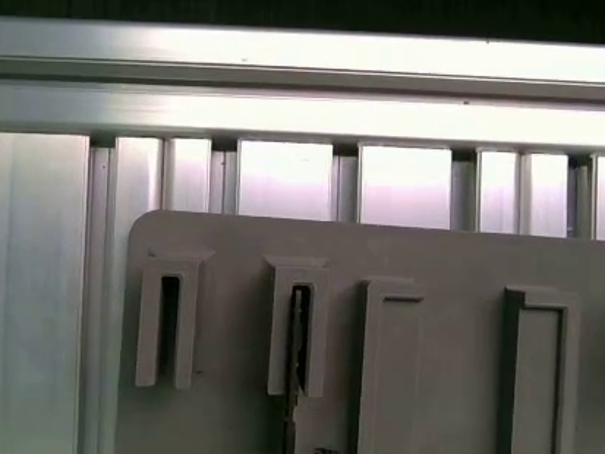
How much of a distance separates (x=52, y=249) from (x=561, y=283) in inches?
6.43

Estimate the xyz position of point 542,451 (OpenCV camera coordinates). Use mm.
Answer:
(72, 68, 179)

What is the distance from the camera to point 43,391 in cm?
17.6

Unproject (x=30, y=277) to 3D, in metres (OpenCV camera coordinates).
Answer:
(-0.087, 0.016, 0.177)

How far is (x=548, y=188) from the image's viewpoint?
7.89 inches

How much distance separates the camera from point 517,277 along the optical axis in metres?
0.191

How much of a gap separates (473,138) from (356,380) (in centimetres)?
8.8

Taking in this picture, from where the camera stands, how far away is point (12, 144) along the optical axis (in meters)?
0.179

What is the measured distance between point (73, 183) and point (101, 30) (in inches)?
1.99

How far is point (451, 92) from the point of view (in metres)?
0.198

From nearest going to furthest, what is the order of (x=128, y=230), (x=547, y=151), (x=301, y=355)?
1. (x=301, y=355)
2. (x=128, y=230)
3. (x=547, y=151)

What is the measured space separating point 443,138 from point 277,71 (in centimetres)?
5.9

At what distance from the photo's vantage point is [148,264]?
6.14 inches

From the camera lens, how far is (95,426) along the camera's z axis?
0.178 m

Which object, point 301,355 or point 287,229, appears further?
point 287,229

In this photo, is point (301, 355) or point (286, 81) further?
point (286, 81)

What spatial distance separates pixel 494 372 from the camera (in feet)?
0.617

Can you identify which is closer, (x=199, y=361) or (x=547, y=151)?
(x=199, y=361)

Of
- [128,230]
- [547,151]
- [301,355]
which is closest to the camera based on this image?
[301,355]

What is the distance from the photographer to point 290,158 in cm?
18.9

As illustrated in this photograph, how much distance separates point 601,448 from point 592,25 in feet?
3.549

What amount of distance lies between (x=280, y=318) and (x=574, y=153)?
0.384 feet

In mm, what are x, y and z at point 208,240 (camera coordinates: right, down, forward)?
(-29, 4, 179)
